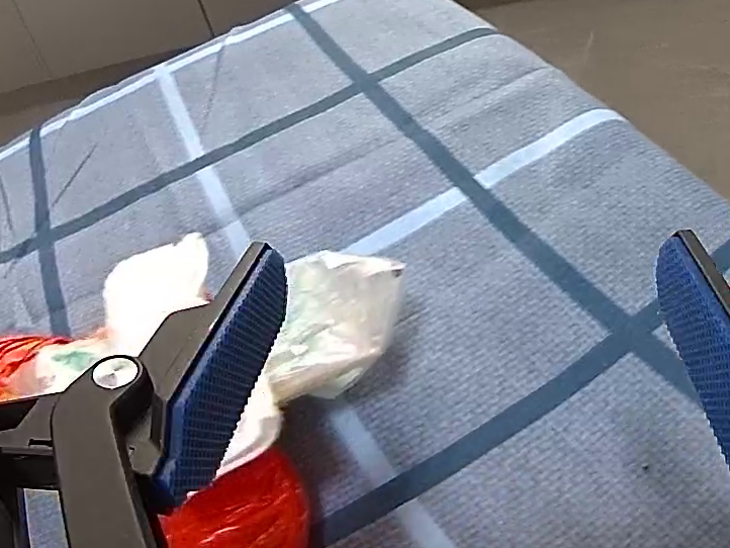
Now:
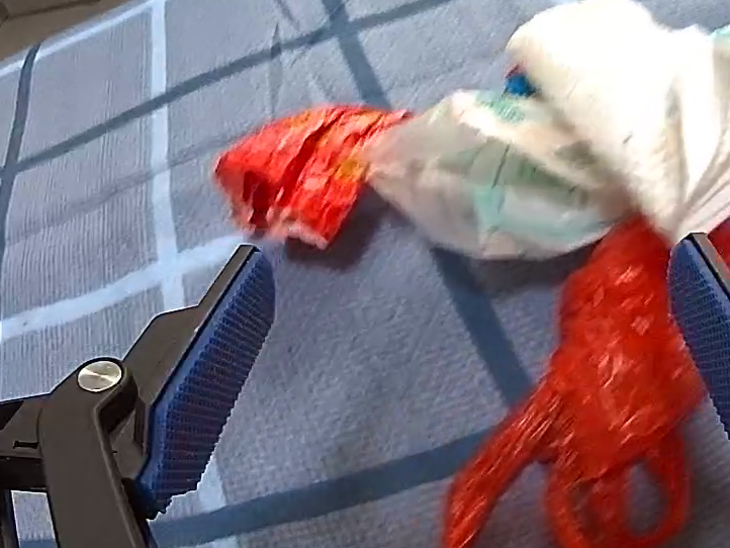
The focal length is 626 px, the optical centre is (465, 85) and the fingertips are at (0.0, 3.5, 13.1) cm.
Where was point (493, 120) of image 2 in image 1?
[67, 374]
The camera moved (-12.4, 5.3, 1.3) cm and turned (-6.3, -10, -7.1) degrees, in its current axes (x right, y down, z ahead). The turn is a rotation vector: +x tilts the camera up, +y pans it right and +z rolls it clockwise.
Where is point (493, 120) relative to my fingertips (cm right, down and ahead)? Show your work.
Match in image 1: (67, 374)
Lens distortion: too large to triangulate
Depth ~ 17.8 cm
Right of the camera = (x - centre x) * depth / focal length = (493 - 465) * 17.8 / 626 = 0.8 cm
Down from the camera = (y - centre y) * depth / focal length = (120 - 85) * 17.8 / 626 = 1.0 cm
From the fingertips = (right, down, depth) - fingertips = (0.8, 1.0, 17.8) - (0.0, 3.5, 13.1) = (0.8, -2.5, 4.7) cm
Between the fingers? no
